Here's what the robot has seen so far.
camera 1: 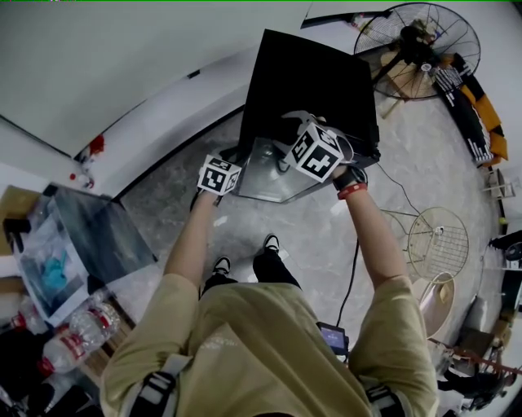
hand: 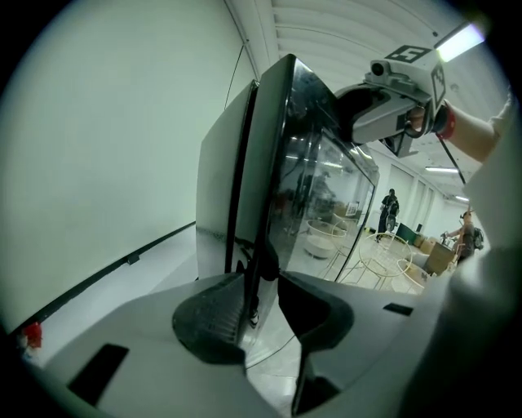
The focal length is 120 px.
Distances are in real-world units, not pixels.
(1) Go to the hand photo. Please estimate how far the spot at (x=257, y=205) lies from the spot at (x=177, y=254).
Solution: Around 902 mm.
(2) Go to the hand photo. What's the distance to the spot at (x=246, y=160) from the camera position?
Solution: 101 mm, roughly.
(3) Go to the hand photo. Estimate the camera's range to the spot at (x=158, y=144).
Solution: Maybe 513 mm.
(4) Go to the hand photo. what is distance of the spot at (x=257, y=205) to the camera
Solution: 91 mm, roughly.
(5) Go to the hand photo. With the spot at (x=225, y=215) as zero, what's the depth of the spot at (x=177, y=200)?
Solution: About 640 mm.
